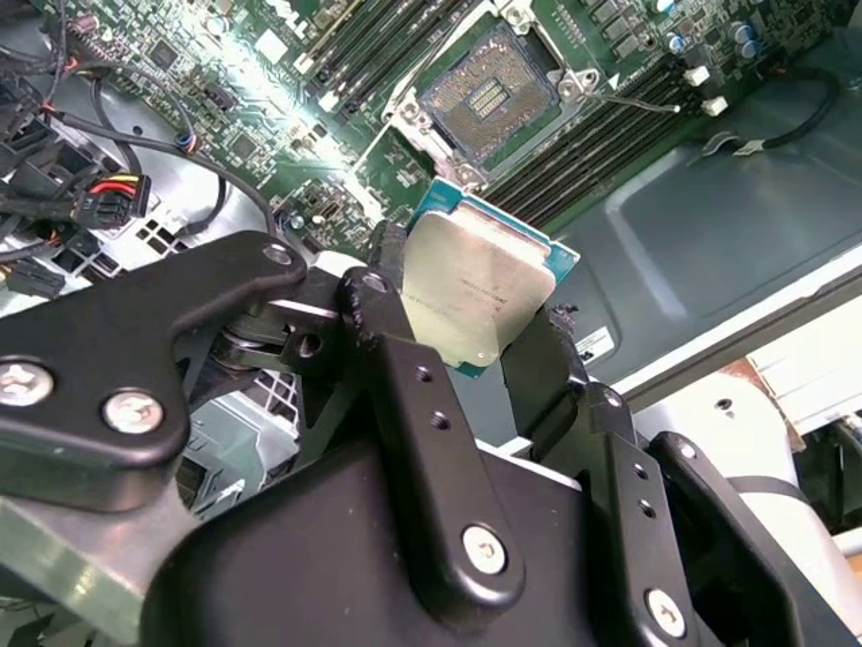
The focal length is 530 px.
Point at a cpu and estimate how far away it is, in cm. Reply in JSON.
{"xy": [478, 289], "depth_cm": 14.8}
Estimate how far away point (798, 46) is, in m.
0.270
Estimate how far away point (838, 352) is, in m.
0.416
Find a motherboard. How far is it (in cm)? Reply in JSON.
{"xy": [270, 80], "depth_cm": 28.5}
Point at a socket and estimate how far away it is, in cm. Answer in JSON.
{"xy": [493, 97], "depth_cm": 28.6}
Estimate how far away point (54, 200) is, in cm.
24.4
